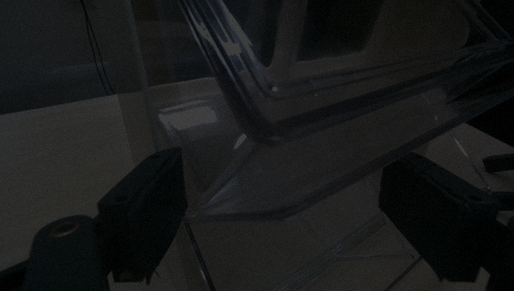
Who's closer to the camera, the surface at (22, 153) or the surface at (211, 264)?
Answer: The surface at (211, 264)
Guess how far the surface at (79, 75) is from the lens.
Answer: 134.4 cm
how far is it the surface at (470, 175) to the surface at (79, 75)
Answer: 161.2 cm
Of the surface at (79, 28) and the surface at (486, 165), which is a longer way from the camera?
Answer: The surface at (79, 28)
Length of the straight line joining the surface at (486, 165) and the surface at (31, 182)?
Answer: 58.3 cm
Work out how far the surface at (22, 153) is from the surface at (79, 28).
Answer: 120.8 cm
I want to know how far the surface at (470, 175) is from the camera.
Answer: 38.3 cm
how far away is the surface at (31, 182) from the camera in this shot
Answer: 26.9 cm
